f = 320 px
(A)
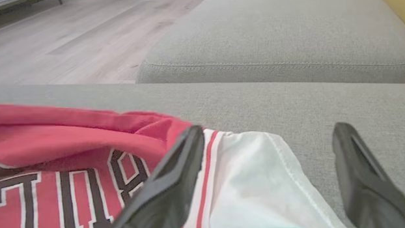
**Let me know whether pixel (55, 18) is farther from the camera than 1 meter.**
Yes.

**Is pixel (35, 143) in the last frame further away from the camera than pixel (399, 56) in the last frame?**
No.

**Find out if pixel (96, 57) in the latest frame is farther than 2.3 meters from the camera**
No.

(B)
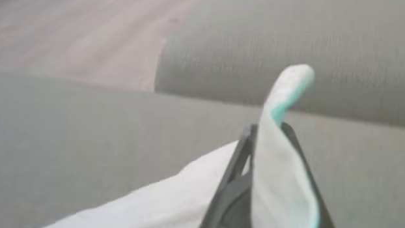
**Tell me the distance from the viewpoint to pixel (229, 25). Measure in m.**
0.481 meters from the camera.

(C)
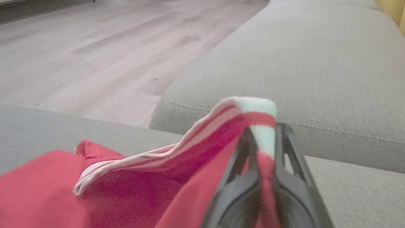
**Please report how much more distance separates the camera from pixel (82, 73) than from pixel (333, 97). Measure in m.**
Something like 1.050 meters.

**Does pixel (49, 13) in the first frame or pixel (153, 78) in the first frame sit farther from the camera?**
I'd go with pixel (49, 13) in the first frame.

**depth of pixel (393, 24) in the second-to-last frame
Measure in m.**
Close to 0.403 meters.

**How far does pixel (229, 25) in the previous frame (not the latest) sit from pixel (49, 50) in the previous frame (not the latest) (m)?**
Best guess: 1.028 meters.

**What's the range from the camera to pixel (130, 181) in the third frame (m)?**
Close to 0.202 meters.

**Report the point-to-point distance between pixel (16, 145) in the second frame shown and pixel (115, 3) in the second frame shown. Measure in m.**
Estimated: 1.428 meters.

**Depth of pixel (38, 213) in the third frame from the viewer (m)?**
About 0.206 meters.

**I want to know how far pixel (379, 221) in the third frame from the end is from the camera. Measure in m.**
The depth is 0.065 meters.

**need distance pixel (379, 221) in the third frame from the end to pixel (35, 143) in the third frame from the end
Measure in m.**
0.215 meters or so.

